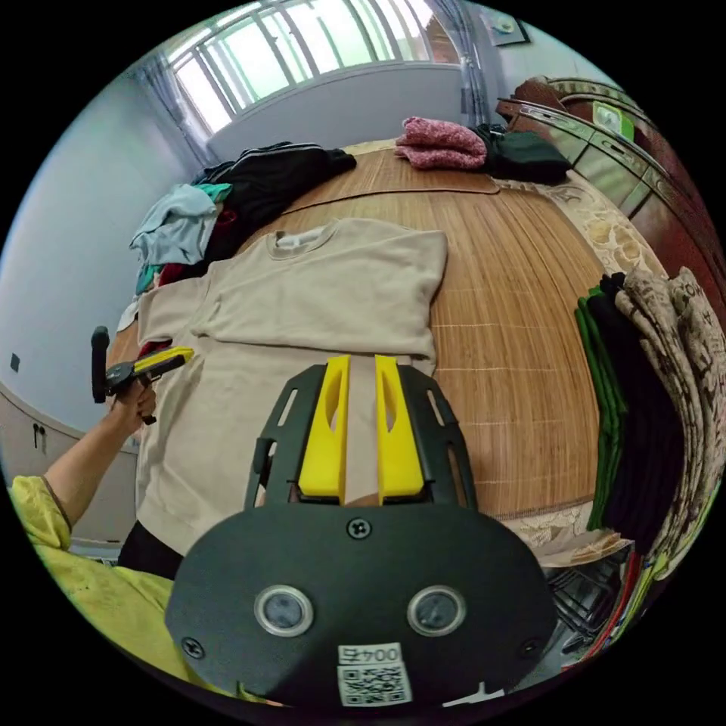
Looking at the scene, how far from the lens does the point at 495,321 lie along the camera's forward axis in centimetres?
32.1

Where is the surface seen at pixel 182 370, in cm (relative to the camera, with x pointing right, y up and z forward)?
(-48.7, -0.7, 45.1)

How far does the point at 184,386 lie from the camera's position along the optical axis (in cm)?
42.7

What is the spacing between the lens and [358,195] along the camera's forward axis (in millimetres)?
598

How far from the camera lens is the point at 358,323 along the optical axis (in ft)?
1.190

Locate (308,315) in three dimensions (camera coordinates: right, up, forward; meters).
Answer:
(-0.105, 0.104, 0.403)

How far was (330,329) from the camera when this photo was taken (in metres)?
0.376

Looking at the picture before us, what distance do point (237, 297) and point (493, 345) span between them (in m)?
0.602

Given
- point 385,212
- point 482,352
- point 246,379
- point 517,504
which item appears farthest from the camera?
point 385,212

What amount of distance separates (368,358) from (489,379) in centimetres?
19.3

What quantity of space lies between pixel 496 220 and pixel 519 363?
437mm

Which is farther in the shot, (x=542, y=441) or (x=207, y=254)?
(x=207, y=254)

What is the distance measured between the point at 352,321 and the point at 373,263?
148 mm

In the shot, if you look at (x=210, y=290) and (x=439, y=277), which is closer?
(x=439, y=277)

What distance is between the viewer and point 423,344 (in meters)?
0.297

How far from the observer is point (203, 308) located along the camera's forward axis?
0.515m

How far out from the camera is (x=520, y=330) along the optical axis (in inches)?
11.96

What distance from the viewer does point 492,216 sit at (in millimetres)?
433

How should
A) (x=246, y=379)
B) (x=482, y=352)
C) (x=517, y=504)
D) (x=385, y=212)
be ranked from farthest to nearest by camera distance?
(x=385, y=212) > (x=246, y=379) > (x=482, y=352) > (x=517, y=504)

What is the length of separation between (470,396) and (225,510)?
47.3 cm

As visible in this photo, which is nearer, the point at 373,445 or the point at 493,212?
the point at 373,445

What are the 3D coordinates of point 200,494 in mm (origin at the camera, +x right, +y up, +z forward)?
(-340, -265, 316)

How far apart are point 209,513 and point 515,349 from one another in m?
0.649
